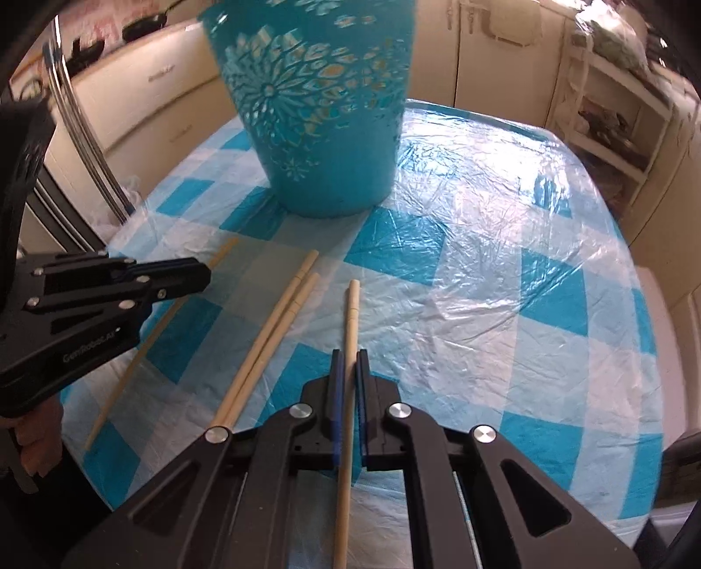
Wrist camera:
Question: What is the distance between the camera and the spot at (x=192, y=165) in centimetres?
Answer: 26.1 centimeters.

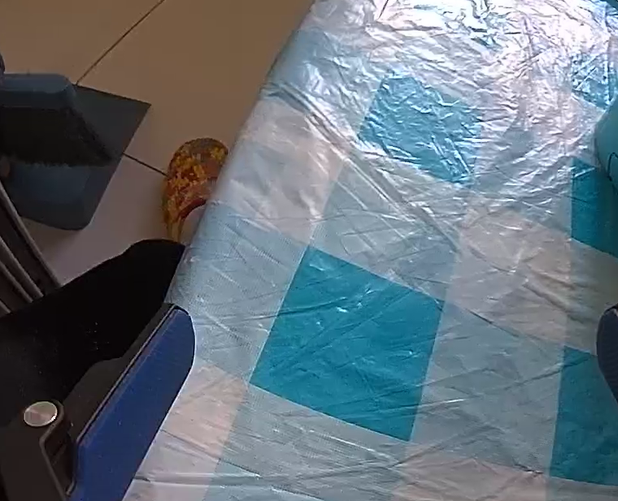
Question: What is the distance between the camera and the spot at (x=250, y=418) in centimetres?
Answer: 15.1 centimeters.

